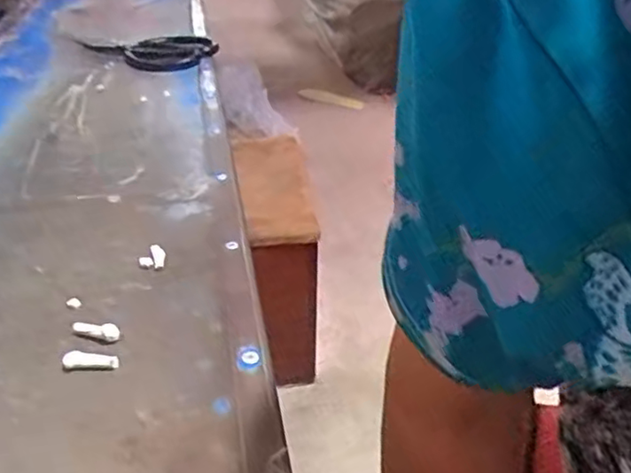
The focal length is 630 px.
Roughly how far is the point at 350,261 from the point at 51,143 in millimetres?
1059

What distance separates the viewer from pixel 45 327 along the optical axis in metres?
0.328

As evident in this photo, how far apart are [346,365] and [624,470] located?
905 mm

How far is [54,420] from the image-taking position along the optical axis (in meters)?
0.274

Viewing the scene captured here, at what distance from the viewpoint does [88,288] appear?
353 millimetres

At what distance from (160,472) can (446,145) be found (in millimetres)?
167

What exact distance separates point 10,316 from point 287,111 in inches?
88.47

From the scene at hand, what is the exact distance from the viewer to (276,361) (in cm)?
106.8

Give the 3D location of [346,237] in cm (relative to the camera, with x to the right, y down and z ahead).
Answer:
(7.7, 0.3, 154.9)

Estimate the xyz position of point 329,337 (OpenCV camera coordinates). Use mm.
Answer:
(27, 197, 1231)

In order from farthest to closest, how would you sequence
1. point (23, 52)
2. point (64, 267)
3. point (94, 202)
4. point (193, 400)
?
point (23, 52) > point (94, 202) > point (64, 267) > point (193, 400)

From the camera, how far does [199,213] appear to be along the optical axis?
1.419ft

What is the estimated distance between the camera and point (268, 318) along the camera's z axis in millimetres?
1037

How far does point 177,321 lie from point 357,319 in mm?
967

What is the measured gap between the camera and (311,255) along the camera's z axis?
0.993 metres

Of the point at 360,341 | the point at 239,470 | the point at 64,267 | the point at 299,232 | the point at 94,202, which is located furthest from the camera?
the point at 360,341

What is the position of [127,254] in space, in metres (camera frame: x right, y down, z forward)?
(-0.113, 0.011, 0.382)

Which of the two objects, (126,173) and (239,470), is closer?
(239,470)

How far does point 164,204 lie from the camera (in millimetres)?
438

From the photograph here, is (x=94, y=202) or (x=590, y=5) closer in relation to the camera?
(x=590, y=5)

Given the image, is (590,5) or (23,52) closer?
(590,5)

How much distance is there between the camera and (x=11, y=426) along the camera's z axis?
0.271 meters

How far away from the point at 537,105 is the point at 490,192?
32 millimetres
